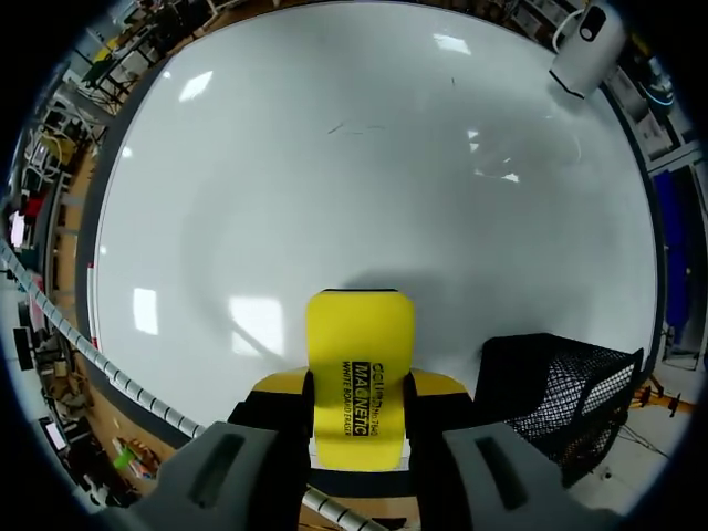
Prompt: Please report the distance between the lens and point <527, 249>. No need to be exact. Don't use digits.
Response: fifteen centimetres

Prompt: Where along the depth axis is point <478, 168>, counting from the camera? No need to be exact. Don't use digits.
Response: fifteen centimetres

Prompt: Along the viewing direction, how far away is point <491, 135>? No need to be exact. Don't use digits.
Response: fifteen centimetres

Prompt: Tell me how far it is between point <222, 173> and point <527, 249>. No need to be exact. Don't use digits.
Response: twenty-five centimetres

